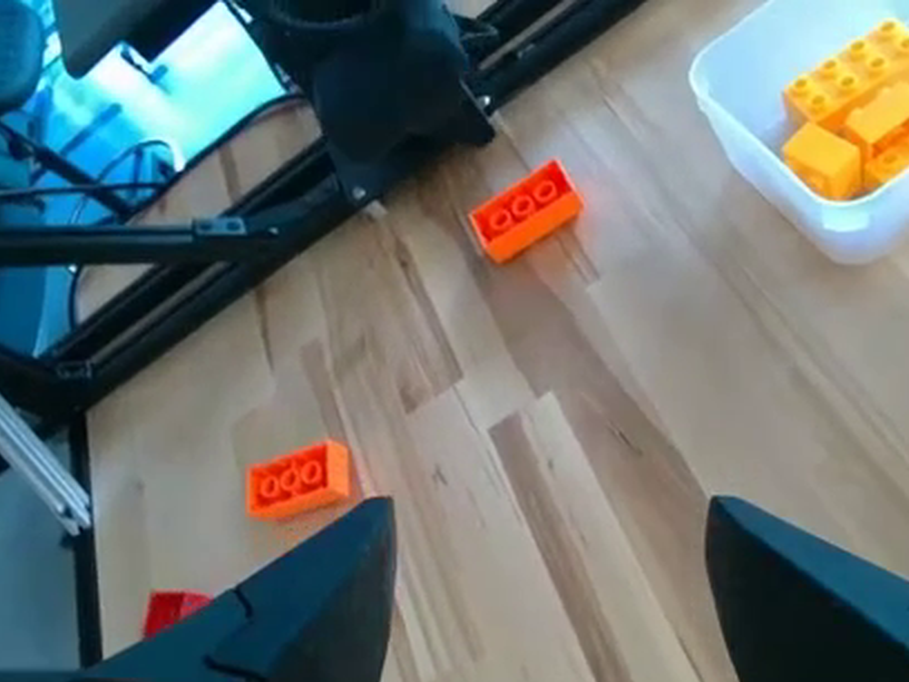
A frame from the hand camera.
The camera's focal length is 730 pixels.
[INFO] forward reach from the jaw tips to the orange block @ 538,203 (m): 0.368
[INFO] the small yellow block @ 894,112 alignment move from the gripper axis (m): right by 0.182, up by 0.065
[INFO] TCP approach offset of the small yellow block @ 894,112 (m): 0.276
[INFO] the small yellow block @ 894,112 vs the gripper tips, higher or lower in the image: higher
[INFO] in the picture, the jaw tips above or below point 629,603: above
